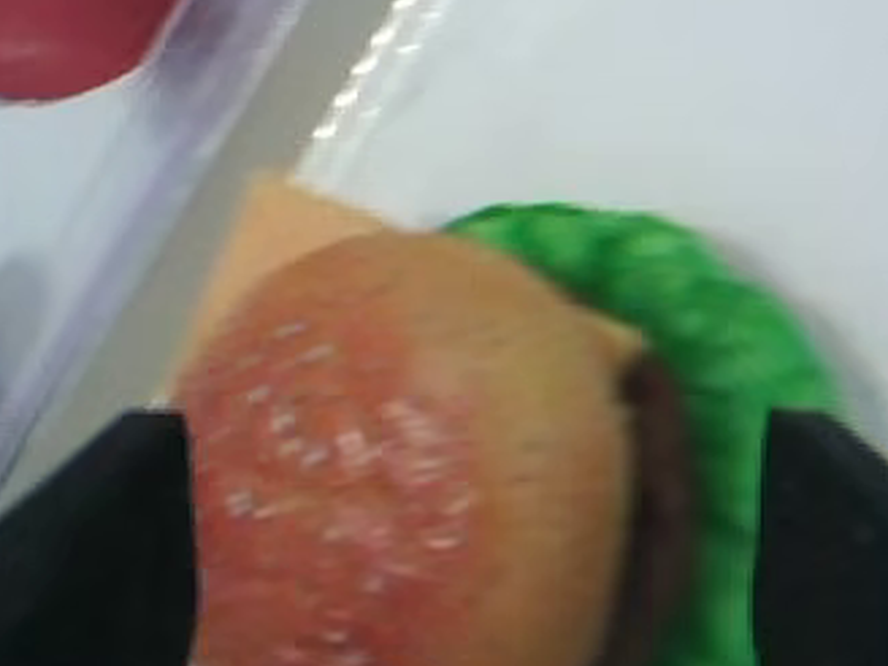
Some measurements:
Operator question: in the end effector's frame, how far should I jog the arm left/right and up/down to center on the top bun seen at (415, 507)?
0.8 cm to the left; 4.3 cm down
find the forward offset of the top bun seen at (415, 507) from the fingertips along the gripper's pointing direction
6.2 cm
